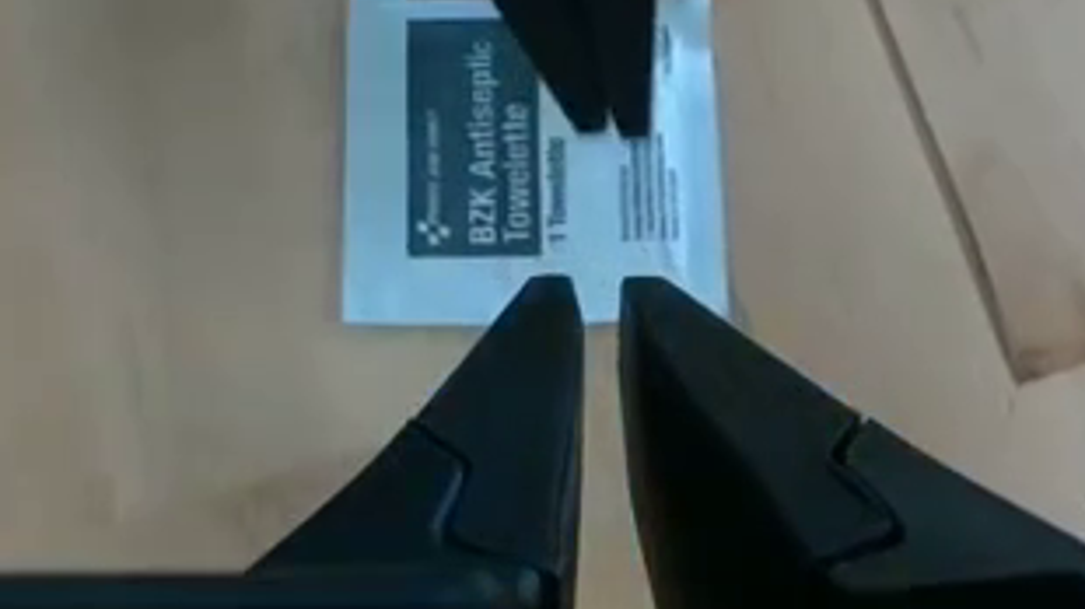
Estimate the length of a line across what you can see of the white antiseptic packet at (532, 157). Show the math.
Physical span ≈ 5.7 cm
Endpoints: (346, 163), (720, 151)
Span in pixels = √((720 - 346)² + (163 - 151)²) = 374 px
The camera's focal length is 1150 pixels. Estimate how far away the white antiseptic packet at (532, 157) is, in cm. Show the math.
Depth = focal length × physical span / span in pixels = 1150 × 5.7 / 374 = 17.5 cm
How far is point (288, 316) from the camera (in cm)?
17.1
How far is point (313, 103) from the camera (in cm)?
17.7
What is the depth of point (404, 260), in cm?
17.2
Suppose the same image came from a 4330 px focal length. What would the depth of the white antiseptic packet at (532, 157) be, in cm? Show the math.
Depth = focal length × physical span / span in pixels = 4330 × 5.7 / 374 = 66.0 cm
